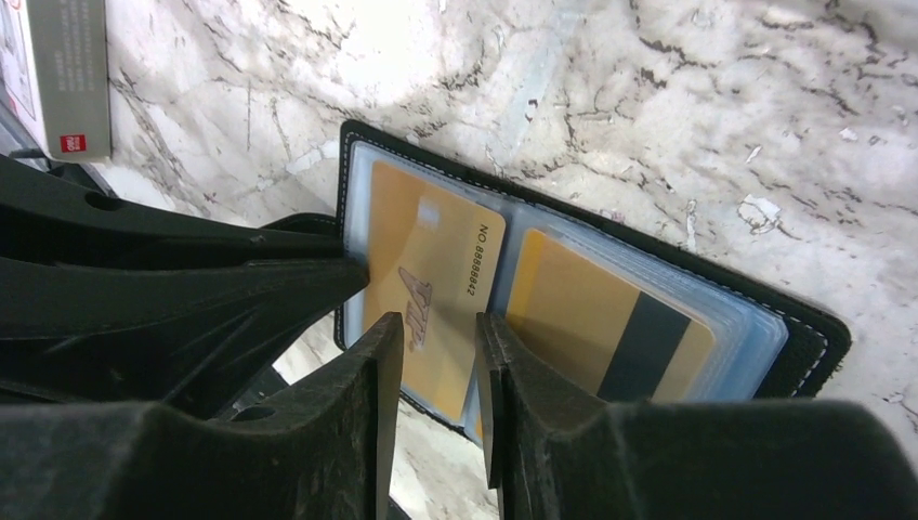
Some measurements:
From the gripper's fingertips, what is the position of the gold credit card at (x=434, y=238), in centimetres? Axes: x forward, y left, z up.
(0.4, 0.2, 2.6)

